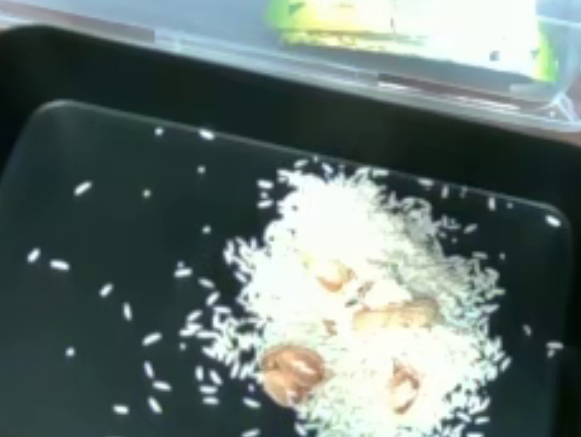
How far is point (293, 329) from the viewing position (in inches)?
13.76

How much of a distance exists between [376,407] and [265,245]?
0.285 feet

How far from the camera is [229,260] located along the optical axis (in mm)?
367

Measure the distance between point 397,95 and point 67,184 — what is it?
0.152 meters

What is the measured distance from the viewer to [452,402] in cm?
33.3

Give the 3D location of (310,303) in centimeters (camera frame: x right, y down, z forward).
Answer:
(0.9, 3.6, 35.3)

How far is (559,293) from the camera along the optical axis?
0.353 metres

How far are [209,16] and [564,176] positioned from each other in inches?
6.92

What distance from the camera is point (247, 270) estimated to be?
365 mm

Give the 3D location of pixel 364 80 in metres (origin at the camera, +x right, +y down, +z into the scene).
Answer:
(0.036, -0.066, 0.403)

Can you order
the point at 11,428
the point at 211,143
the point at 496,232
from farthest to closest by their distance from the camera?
the point at 211,143
the point at 496,232
the point at 11,428

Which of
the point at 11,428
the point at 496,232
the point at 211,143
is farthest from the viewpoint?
the point at 211,143

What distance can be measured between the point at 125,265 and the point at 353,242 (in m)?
0.095

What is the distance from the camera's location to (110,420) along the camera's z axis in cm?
34.0

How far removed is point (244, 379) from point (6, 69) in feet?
0.539

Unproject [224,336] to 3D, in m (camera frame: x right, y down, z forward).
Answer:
(-0.025, 0.049, 0.352)

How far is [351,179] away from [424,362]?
0.307 feet

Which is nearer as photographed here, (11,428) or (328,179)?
(11,428)

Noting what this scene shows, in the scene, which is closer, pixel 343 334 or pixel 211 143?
pixel 343 334

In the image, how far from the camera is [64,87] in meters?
0.402

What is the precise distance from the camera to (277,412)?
1.104 feet

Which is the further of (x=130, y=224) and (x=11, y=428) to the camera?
(x=130, y=224)

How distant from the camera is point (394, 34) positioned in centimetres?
38.6
